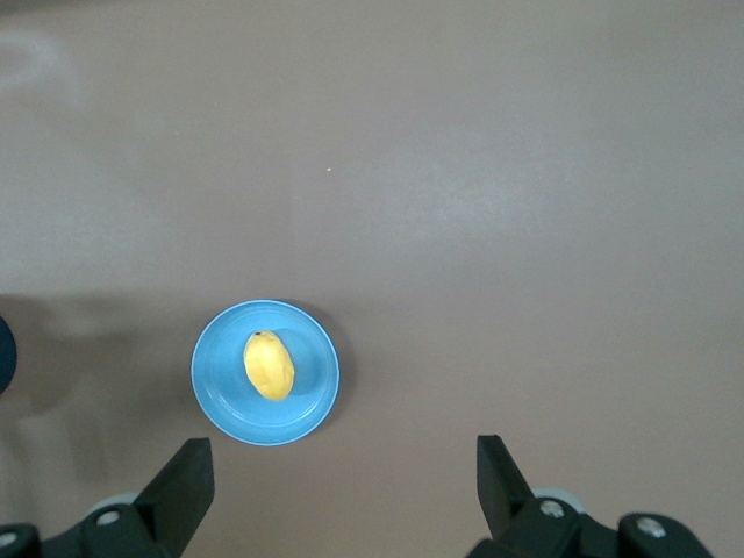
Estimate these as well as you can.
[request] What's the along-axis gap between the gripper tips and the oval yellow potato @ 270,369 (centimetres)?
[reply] roughly 37.5 cm
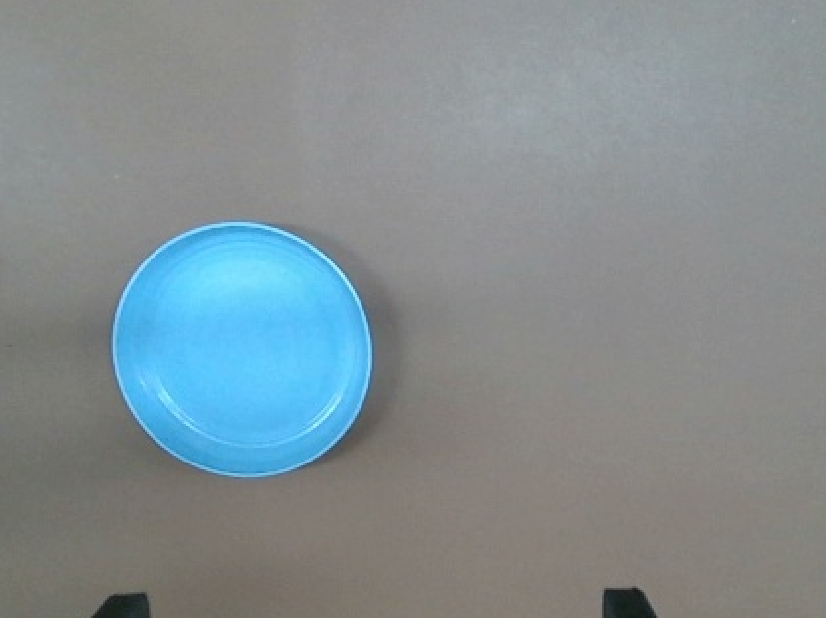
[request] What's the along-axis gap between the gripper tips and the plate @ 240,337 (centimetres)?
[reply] roughly 42.9 cm
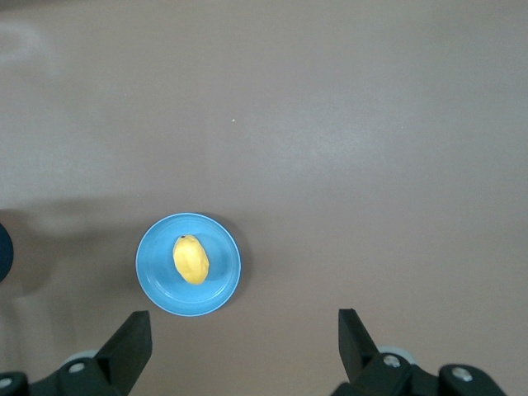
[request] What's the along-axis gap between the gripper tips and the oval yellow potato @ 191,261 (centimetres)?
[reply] roughly 37.6 cm
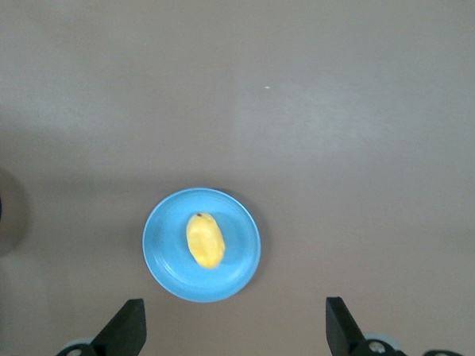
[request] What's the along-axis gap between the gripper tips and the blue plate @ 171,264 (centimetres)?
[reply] roughly 35.9 cm
